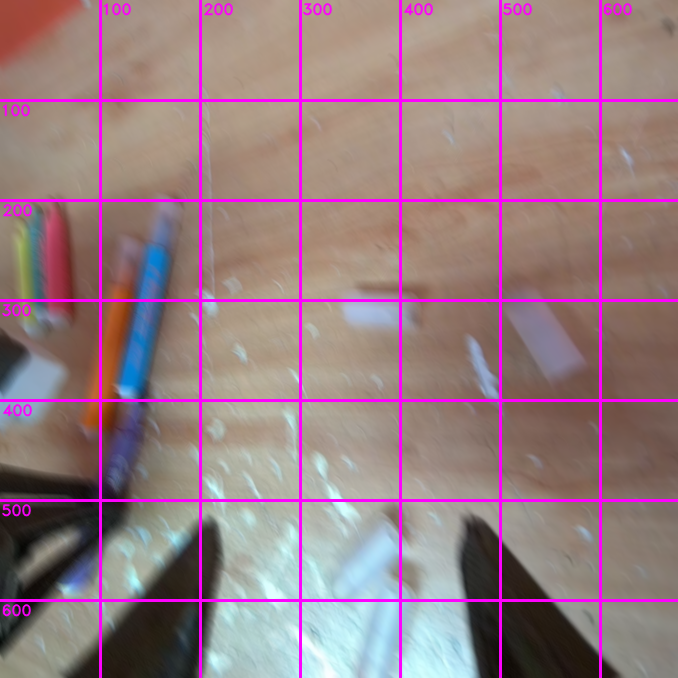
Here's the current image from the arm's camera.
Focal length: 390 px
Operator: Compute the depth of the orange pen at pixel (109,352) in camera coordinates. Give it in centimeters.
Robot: 27.6 cm.
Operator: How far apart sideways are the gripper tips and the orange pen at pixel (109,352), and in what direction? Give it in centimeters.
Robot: About 15.9 cm to the left, I think.
